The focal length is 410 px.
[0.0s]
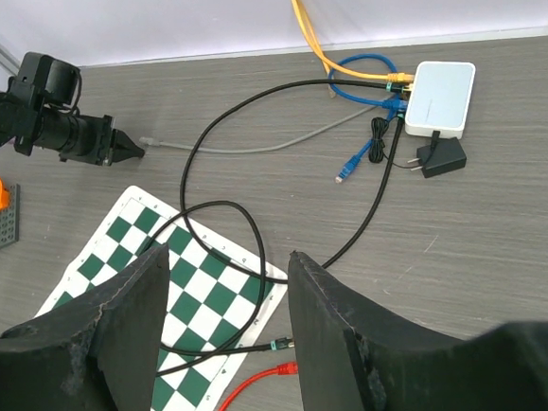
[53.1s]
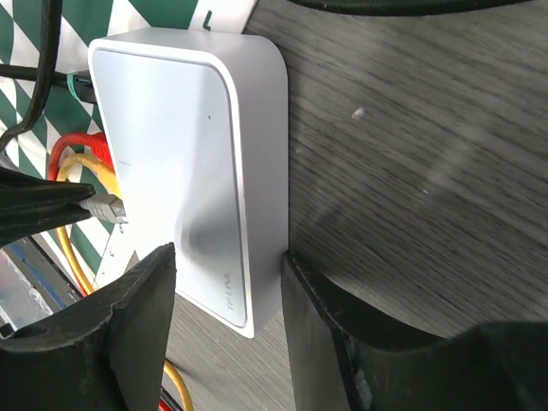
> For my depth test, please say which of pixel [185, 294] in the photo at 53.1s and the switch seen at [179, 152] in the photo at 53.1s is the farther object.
The farther one is pixel [185, 294] in the photo at 53.1s.
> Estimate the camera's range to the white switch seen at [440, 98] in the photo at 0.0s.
Roughly 55.1 cm from the viewpoint.
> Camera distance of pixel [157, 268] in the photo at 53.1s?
It's 11.6 cm away.
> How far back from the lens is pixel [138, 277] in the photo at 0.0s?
Depth: 10.6 cm.
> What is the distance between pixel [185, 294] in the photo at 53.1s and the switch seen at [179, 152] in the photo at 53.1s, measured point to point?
Looks like 6.8 cm.
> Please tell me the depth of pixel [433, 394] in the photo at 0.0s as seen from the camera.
Approximately 4.9 cm.
